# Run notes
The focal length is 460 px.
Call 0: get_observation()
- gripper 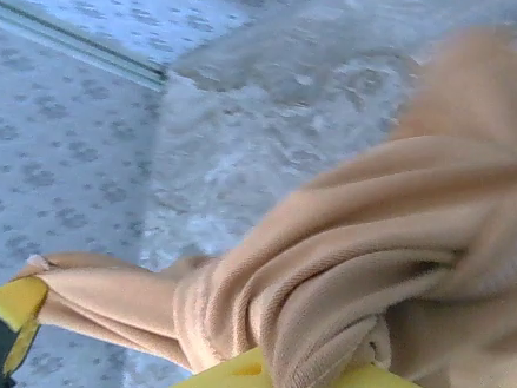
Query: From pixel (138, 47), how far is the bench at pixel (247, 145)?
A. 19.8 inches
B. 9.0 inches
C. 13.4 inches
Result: C
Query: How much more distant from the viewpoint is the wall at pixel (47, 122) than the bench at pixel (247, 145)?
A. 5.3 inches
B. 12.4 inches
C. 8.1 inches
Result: A
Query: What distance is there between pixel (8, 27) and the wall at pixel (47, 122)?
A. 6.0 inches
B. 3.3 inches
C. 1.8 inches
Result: A
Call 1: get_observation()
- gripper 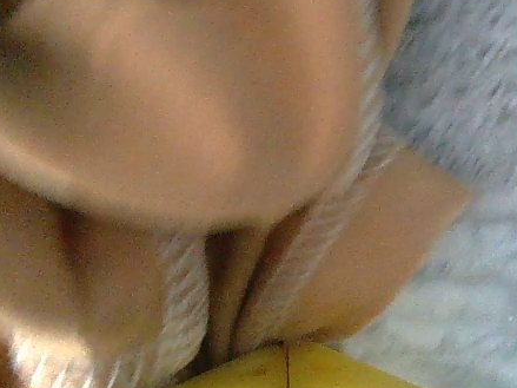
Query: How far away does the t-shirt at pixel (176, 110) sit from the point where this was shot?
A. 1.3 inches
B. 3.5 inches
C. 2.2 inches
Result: C
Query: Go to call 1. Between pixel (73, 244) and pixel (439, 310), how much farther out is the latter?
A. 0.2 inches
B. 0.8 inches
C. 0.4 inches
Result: B
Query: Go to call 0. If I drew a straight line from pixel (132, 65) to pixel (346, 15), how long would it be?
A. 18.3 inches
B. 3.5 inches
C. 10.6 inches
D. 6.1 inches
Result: A
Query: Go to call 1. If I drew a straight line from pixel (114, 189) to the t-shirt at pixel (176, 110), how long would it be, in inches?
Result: 0.5 inches
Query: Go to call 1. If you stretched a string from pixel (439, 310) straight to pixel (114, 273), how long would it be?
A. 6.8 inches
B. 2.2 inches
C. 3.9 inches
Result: B
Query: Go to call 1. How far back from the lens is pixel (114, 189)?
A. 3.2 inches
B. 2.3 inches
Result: B
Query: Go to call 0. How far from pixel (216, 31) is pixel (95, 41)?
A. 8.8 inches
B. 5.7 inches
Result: A
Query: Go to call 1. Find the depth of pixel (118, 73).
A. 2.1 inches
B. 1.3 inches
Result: A
